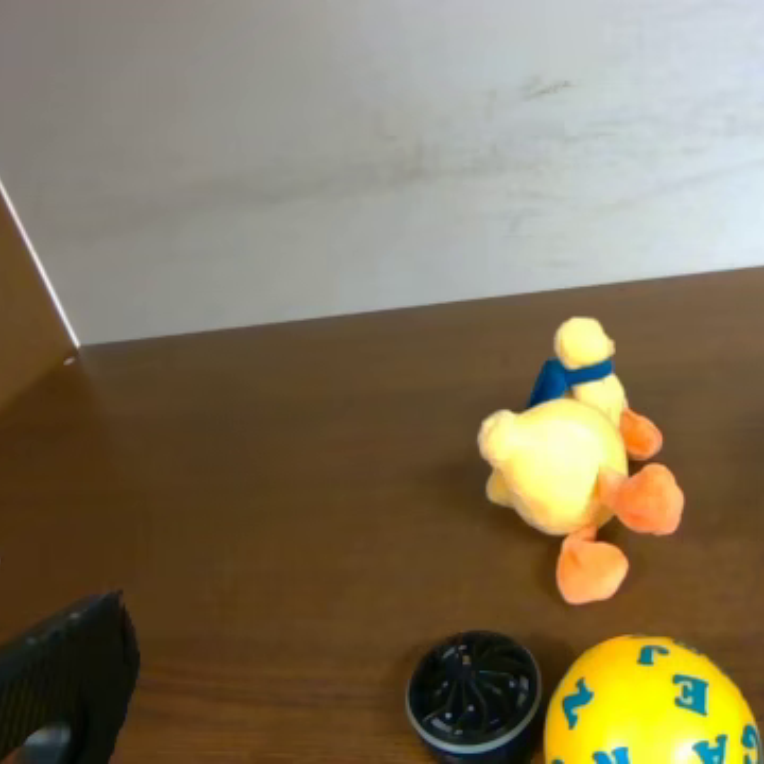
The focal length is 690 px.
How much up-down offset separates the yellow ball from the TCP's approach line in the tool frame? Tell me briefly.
Estimate: 0.106 meters down.
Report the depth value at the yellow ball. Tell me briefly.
0.206 meters, roughly.
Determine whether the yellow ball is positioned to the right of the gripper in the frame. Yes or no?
yes
